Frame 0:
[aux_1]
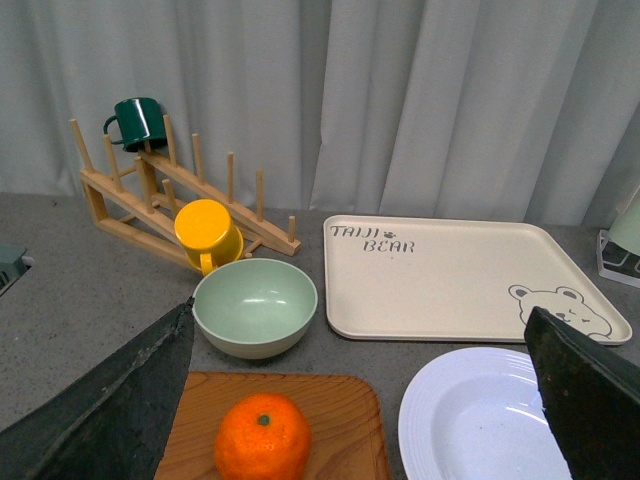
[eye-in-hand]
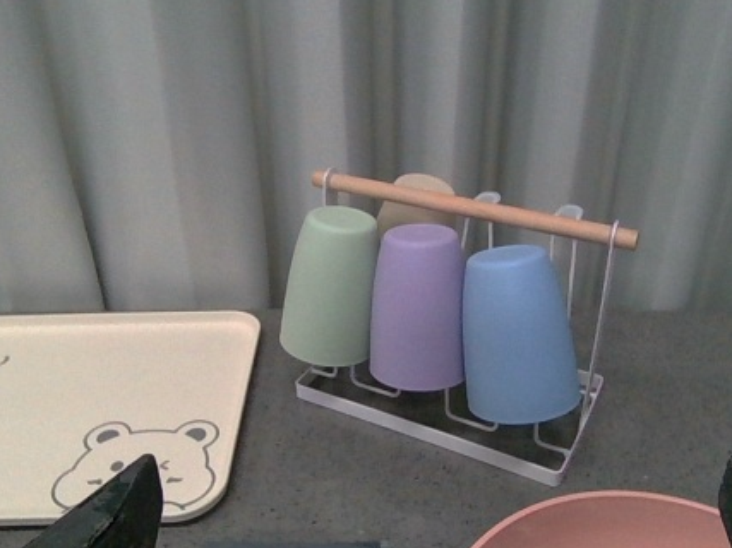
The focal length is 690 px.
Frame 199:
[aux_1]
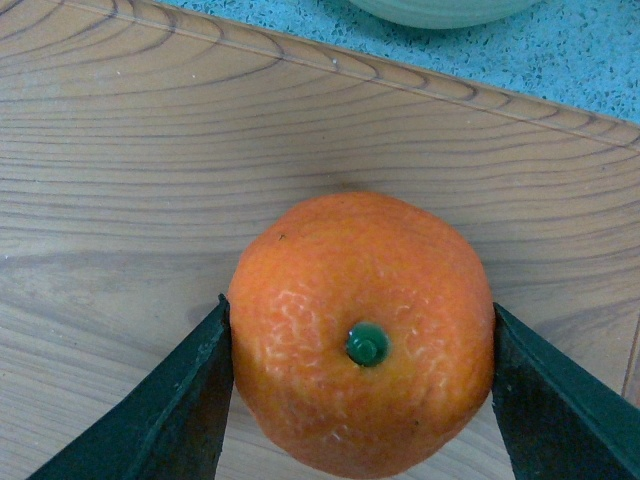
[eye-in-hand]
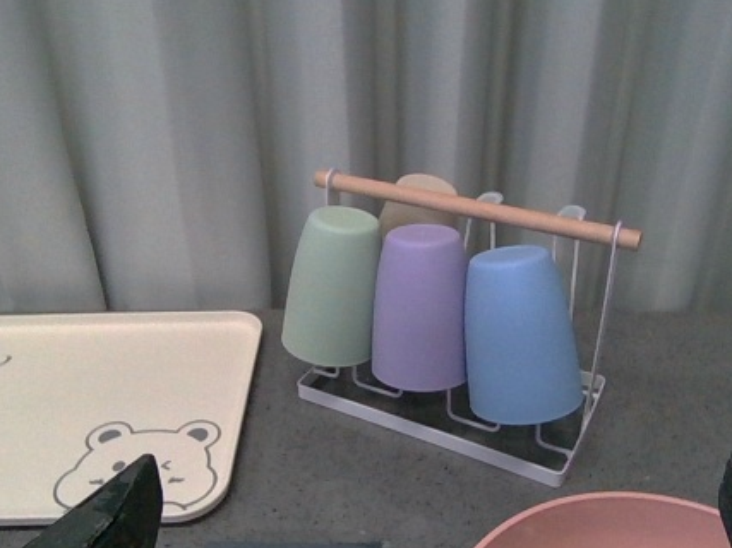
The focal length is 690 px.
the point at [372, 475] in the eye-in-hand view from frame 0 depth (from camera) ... 49.0 cm
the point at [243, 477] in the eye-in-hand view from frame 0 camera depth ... 49.3 cm
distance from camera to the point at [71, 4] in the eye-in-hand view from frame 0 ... 59.1 cm
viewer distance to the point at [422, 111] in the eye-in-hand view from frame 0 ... 65.2 cm
